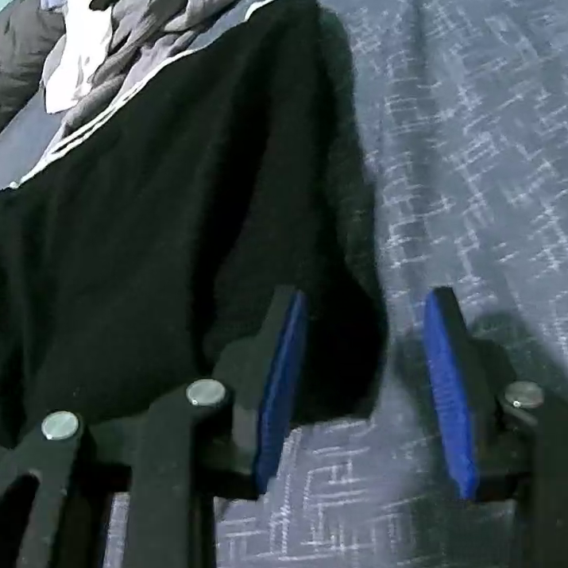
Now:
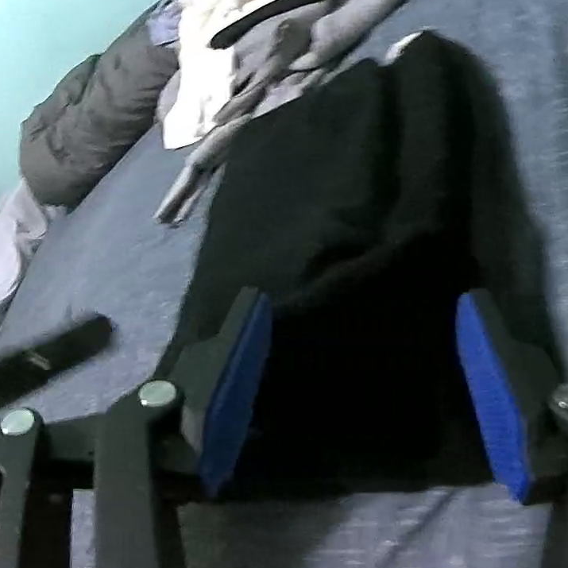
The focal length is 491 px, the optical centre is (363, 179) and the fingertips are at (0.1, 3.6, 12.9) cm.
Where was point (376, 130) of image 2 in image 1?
[235, 89]
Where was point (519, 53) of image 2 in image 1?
[376, 10]
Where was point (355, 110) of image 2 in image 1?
[216, 70]
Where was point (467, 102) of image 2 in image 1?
[322, 59]
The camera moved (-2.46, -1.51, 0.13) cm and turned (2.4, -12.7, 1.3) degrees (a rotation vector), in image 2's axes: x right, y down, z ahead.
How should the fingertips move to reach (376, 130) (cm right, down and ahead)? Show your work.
Match in image 1: (235, 89)
Lens distortion: too large to triangulate
Estimated depth ≈ 25.3 cm
Right of the camera = (x − centre x) × depth / focal length = (376 − 363) × 25.3 / 491 = 0.7 cm
Down from the camera = (y − centre y) × depth / focal length = (130 − 179) × 25.3 / 491 = -2.5 cm
Offset = (right, down, depth) − fingertips = (0.7, -2.5, 25.3) − (0.1, 3.6, 12.9) = (0.6, -6.1, 12.4) cm
Between the fingers? no
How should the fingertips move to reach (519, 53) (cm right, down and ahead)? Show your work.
Match in image 1: (376, 10)
Lens distortion: too large to triangulate
Estimated depth ≈ 27.2 cm
Right of the camera ≈ 9.2 cm
Down from the camera ≈ -7.4 cm
Offset = (right, down, depth) − fingertips = (9.2, -7.4, 27.2) − (0.1, 3.6, 12.9) = (9.1, -11.0, 14.3) cm
Between the fingers? no
